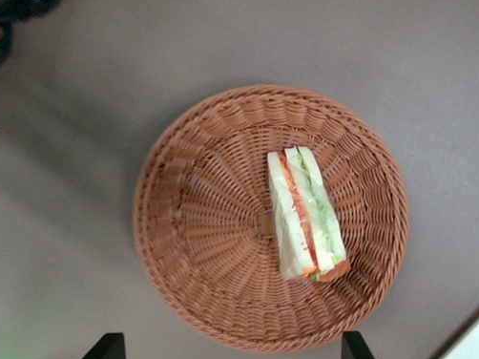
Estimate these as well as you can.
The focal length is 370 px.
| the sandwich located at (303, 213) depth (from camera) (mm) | 347 |
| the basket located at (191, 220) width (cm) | 28.8 |
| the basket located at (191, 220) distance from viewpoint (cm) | 43.4 |
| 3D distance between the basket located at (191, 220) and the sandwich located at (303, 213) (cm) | 15.4 |
